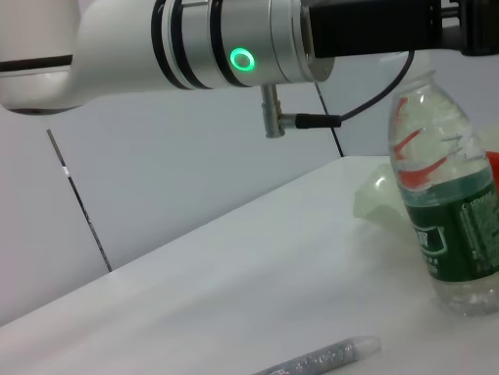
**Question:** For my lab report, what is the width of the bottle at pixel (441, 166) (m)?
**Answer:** 0.057

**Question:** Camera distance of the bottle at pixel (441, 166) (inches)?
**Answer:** 14.5

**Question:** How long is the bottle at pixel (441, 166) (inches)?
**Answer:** 6.5

